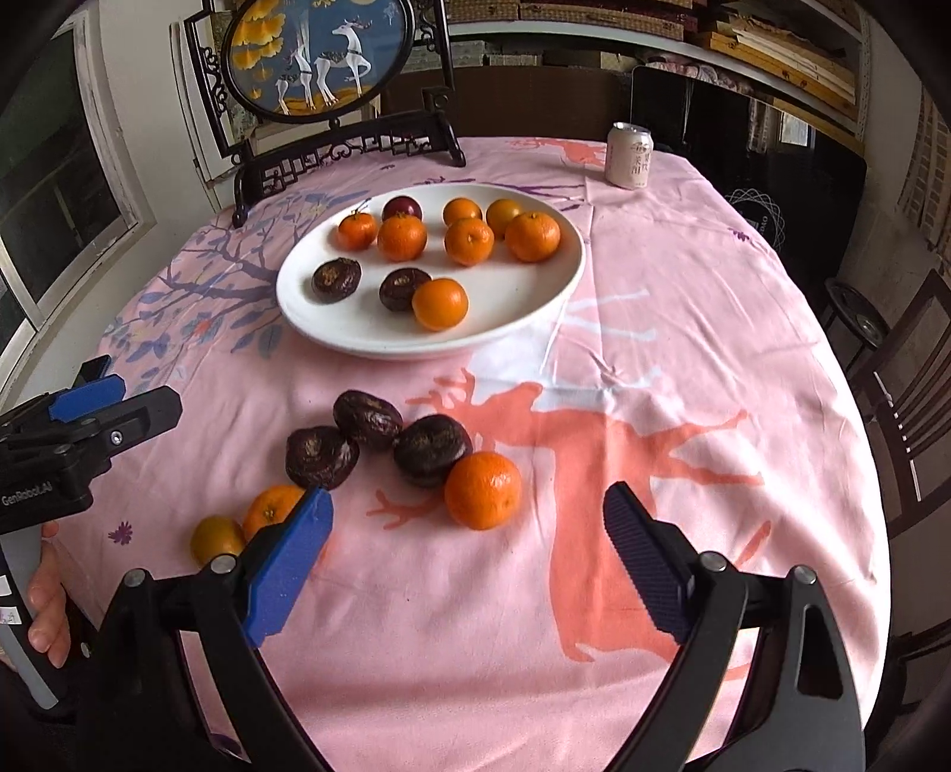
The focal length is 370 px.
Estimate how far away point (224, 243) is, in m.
0.434
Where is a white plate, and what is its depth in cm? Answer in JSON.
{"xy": [506, 290], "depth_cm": 27.7}
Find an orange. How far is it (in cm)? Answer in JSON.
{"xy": [483, 483], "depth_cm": 15.6}
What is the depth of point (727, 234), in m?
0.323
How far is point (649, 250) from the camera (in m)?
0.309
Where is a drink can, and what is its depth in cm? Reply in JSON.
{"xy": [629, 143], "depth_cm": 36.8}
